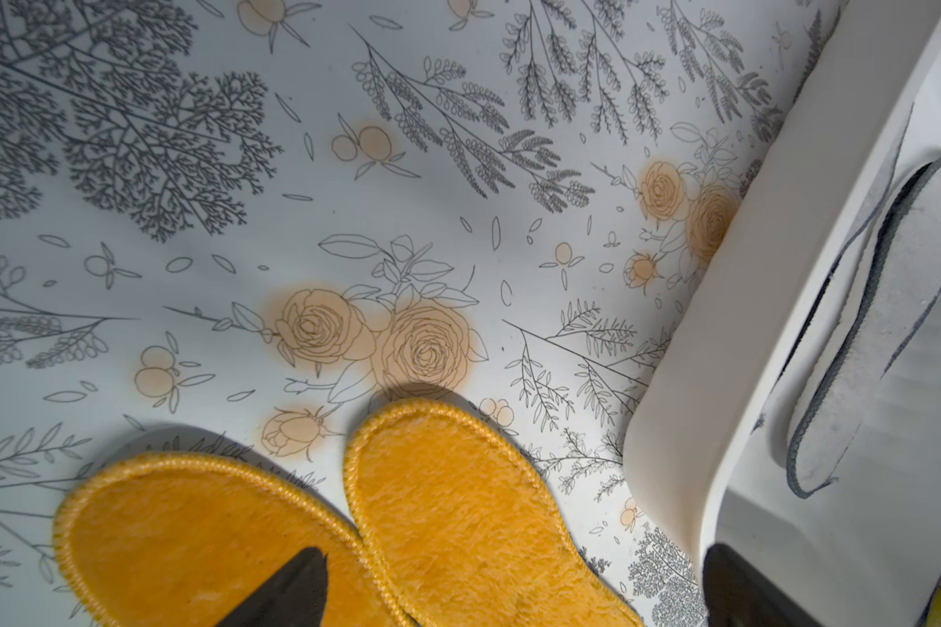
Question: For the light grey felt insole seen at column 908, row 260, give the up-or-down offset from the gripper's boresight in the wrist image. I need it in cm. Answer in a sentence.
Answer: Viewed through the wrist-mounted camera, the light grey felt insole seen at column 908, row 260 is displaced vertically from the gripper's boresight by 1.6 cm up.

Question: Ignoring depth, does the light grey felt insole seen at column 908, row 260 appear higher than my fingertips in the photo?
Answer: Yes.

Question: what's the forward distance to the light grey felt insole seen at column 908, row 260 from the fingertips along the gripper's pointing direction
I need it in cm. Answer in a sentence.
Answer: The gripper's remaining advance to be level with the light grey felt insole seen at column 908, row 260 is 19.7 cm.

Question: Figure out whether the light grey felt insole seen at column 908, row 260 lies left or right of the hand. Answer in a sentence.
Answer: The light grey felt insole seen at column 908, row 260 lies to the gripper's right.

